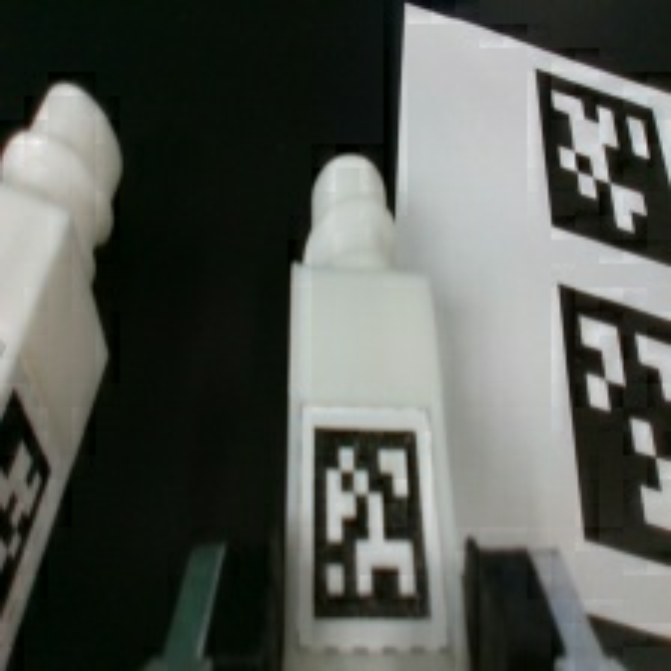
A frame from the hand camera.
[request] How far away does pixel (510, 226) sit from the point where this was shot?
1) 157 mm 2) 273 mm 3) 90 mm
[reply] 1)
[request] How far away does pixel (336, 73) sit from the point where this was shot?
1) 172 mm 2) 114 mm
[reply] 1)
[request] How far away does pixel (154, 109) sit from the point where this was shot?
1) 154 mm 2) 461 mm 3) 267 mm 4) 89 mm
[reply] 1)
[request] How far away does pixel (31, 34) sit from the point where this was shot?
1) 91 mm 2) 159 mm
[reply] 2)
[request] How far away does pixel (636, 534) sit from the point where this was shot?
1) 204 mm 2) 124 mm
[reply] 2)
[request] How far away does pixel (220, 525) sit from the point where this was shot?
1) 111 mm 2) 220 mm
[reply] 1)
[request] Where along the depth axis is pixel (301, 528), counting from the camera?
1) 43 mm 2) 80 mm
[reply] 2)
